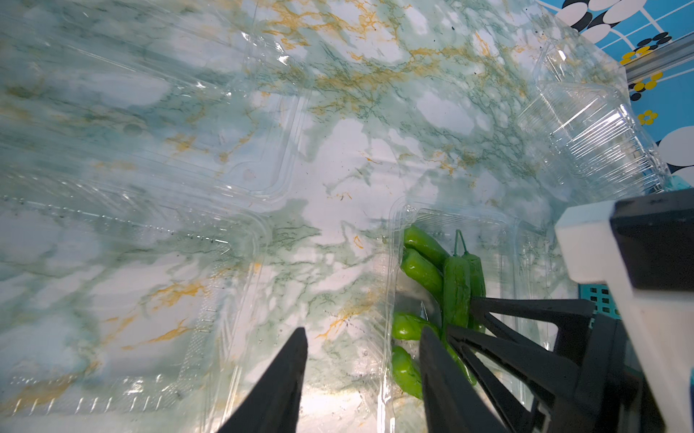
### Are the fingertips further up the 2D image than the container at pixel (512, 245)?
No

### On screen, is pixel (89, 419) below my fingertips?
Yes

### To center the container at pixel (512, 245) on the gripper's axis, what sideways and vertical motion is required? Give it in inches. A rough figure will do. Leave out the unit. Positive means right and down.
(8, 4)

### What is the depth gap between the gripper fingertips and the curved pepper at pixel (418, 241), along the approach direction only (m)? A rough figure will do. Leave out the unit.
0.12

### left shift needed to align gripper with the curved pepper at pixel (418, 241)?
No

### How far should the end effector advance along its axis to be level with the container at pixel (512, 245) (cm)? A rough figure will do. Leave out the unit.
19

